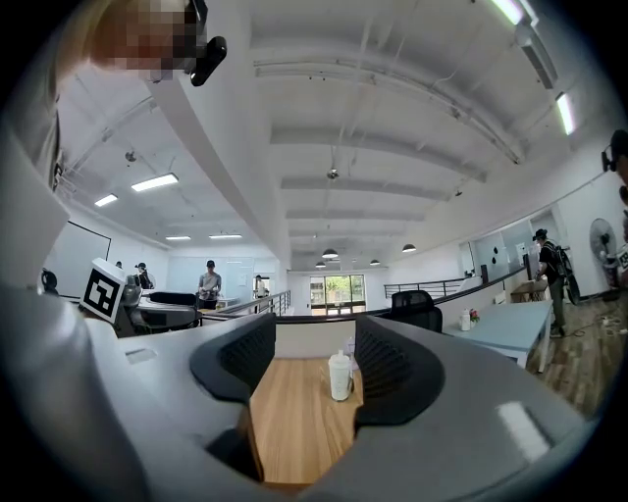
Q: Find the depth of the bottle at (340, 375).
A: 1.5 ft
Q: Find the depth of the spot at (187, 258).
A: 16.5 ft
Q: Find the depth of the spot at (237, 262).
A: 18.0 ft
Q: Find the depth of the spot at (282, 190).
A: 12.8 ft
Q: Find the depth of the spot at (263, 128).
A: 6.2 ft
Q: Find the depth of the spot at (187, 169).
A: 8.4 ft
Q: Which one is more in the foreground, the spot at (236, 207) or the spot at (401, 214)?
A: the spot at (236, 207)
